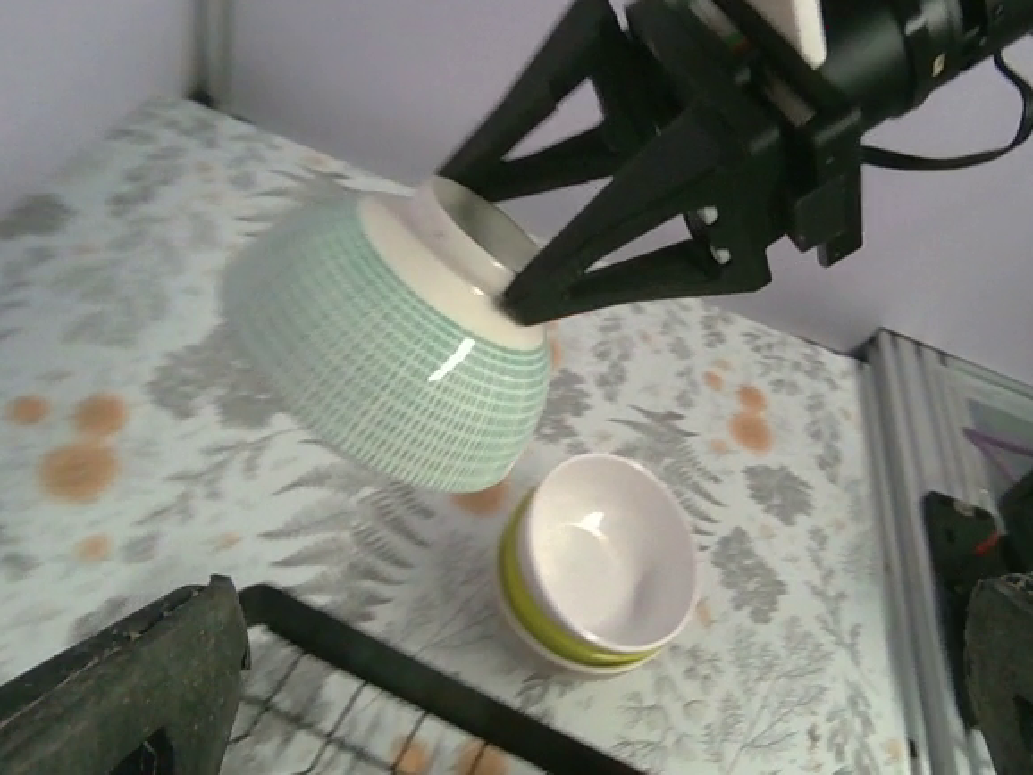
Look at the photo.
Operator: Estimate the patterned bowl seen at x=379, y=338's real width, not how big it looks in the image. I need it in centimetres. A rough figure will do.
Robot: Something like 7 cm.
Operator: Distance of the yellow-green bowl seen at x=542, y=627 relative to the white bowl seen at x=606, y=534? I need it in centimetres. A rough figure will do.
Robot: Estimated: 8 cm.
